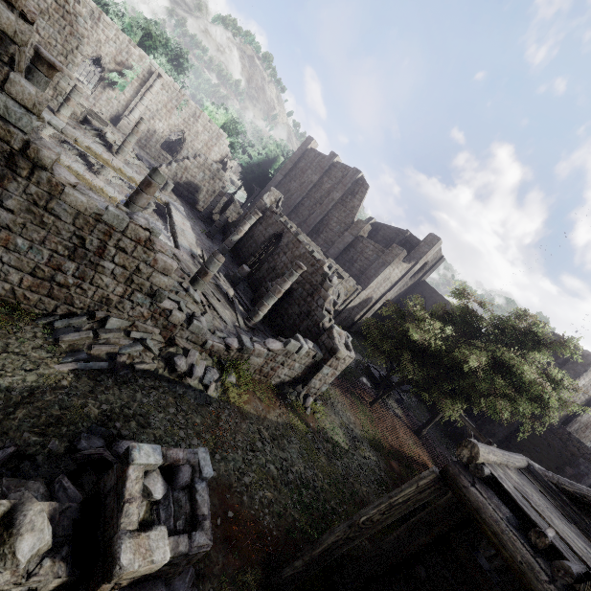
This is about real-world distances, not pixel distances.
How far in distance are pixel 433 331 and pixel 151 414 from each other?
50.0 ft

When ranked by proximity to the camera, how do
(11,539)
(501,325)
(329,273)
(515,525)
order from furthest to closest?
(501,325), (329,273), (515,525), (11,539)

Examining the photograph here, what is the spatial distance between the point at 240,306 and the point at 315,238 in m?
20.6

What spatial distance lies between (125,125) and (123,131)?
0.69 meters

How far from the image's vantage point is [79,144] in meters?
17.0

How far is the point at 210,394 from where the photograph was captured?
33.2 ft

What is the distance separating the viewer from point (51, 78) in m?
7.68

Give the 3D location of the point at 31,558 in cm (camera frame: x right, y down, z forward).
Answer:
(-287, 286, 333)

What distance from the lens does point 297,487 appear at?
972 centimetres

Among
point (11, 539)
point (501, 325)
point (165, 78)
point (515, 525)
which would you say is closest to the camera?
point (11, 539)

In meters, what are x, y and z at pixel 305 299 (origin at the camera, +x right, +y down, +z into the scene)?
(0.52, 0.20, 16.69)

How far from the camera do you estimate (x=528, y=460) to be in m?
6.97

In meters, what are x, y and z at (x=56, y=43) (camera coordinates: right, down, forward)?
(-14.55, -15.38, 18.55)

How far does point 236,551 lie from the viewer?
6813 millimetres

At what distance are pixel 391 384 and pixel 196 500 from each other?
24570 mm

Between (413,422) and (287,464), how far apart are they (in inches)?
691

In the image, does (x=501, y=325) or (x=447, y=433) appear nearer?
(x=501, y=325)

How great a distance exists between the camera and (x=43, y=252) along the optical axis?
7.22 m

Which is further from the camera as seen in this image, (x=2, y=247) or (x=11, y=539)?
(x=2, y=247)

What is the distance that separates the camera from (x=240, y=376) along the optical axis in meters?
12.3

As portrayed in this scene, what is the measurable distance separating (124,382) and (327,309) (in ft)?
32.0

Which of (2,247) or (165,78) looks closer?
(2,247)

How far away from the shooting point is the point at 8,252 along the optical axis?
22.7 ft
